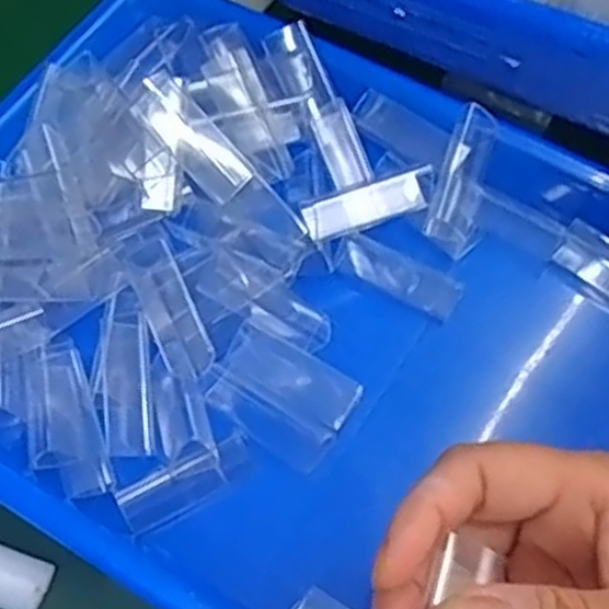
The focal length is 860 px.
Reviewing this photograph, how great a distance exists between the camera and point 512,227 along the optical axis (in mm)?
380

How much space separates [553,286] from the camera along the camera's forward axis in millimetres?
375

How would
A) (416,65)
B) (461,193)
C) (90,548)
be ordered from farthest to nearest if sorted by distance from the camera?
1. (416,65)
2. (461,193)
3. (90,548)

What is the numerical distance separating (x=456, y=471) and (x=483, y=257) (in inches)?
6.88

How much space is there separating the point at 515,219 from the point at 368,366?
3.73 inches

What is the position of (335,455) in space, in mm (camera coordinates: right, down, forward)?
(12, 59, 329)

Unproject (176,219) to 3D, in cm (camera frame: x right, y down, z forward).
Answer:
(-5.3, -3.4, 35.8)

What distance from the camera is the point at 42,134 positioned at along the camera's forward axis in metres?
0.366

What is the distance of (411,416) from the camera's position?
0.342 meters

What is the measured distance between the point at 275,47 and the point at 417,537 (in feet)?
0.861

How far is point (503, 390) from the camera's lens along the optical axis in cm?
35.3

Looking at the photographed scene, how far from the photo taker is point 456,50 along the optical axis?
1.304 feet

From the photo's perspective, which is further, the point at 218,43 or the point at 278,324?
the point at 218,43

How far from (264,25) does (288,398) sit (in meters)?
0.182

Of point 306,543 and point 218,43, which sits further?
point 218,43

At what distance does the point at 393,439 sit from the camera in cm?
33.5

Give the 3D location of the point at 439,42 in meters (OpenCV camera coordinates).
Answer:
(0.060, -0.115, 0.398)

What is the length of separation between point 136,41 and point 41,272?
0.461 ft

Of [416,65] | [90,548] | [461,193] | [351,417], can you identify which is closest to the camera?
[90,548]

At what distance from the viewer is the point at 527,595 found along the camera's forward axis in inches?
7.78

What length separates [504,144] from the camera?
1.257ft

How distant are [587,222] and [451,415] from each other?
103 mm
